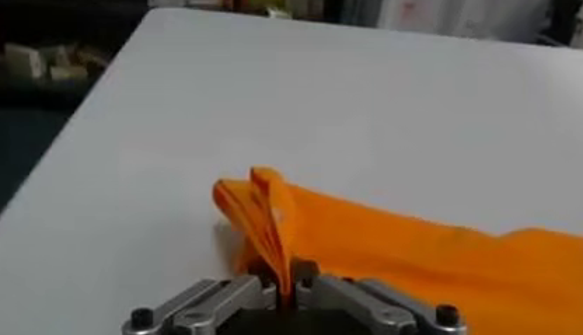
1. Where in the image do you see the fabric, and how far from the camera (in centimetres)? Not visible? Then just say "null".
(465, 281), 26.4 centimetres
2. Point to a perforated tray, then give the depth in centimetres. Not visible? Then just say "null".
null
